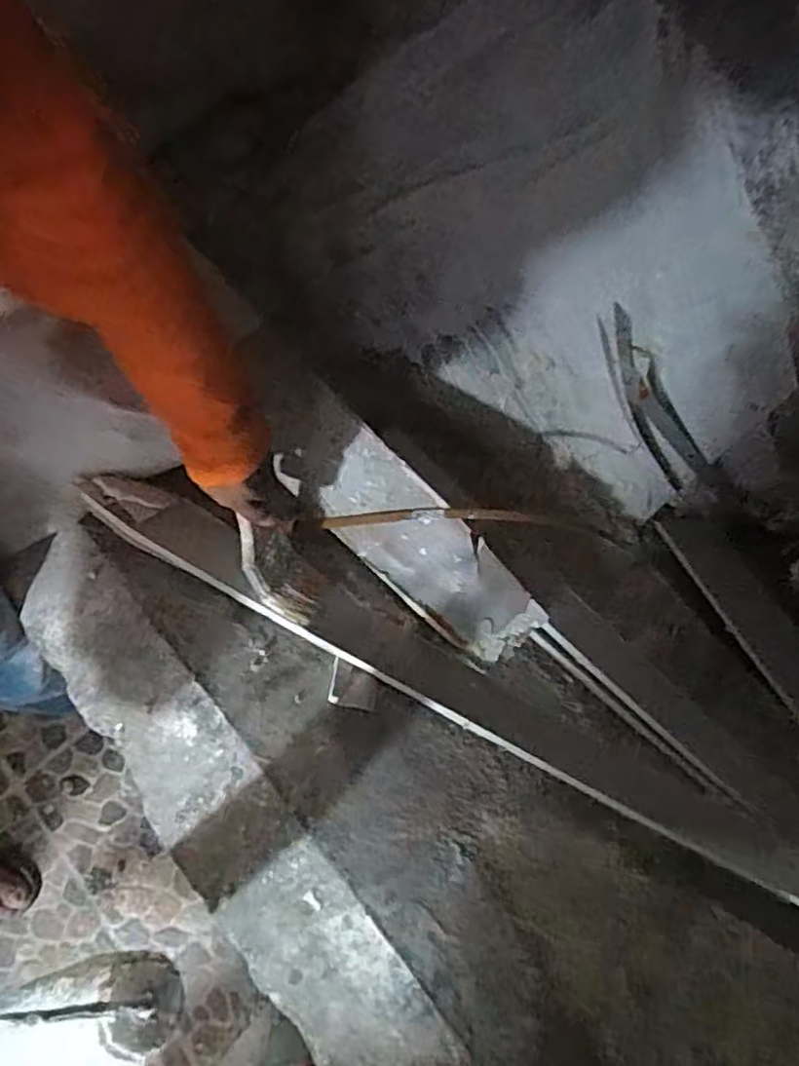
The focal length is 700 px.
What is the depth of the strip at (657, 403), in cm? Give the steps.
Edge pixels: (613, 305), (705, 478)
Actual size ~ 29.7 cm
Size in the image = sqrt((705 - 613)**2 + (478 - 305)**2) = 196 px
Distance from the camera = focal length * actual size / size in the image = 700 * 29.7 / 196 = 106.1 cm
